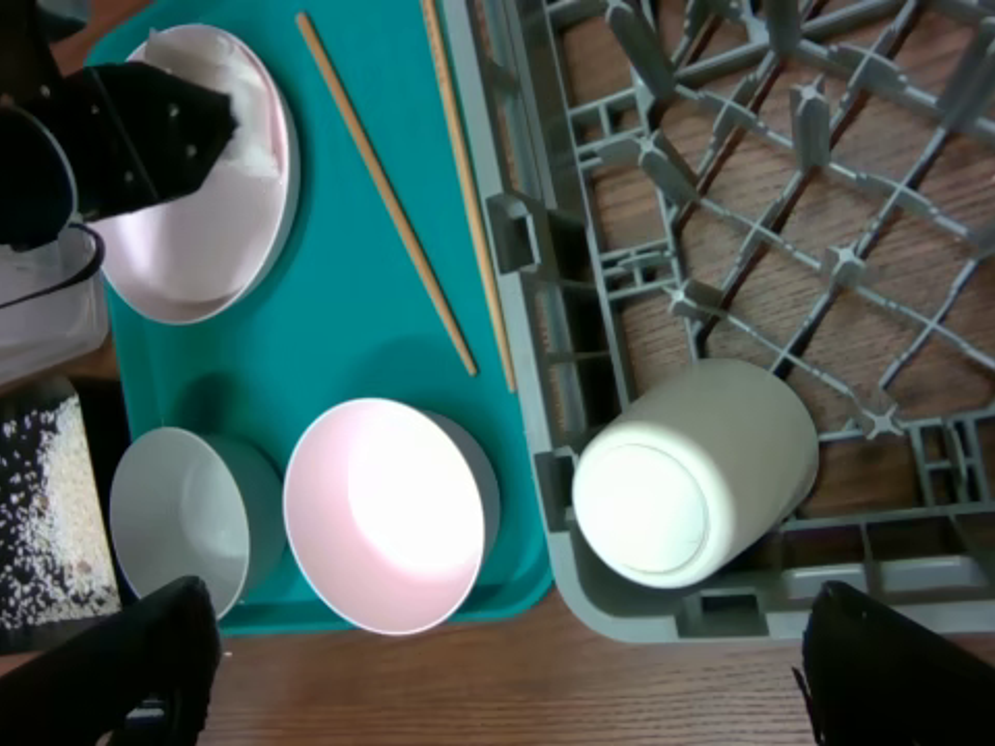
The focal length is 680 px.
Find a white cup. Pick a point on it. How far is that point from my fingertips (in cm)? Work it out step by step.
Where the fingertips would meet: at (506, 617), depth ≈ 9.5 cm
White cup: at (695, 473), depth ≈ 20.4 cm
Forward = object depth - fingertip depth = 20.4 - 9.5 = 10.9 cm
Right of the fingertips ≈ 5.7 cm
Down from the fingertips ≈ -0.3 cm
Total distance = sqrt(forward^2 + right^2 + down^2) = sqrt(10.9^2 + 5.7^2 + (-0.3)^2) = 12.3 cm
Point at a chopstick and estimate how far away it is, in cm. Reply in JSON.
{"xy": [382, 183], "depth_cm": 37.9}
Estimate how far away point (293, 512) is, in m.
0.359
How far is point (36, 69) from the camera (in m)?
0.305
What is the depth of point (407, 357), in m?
0.381
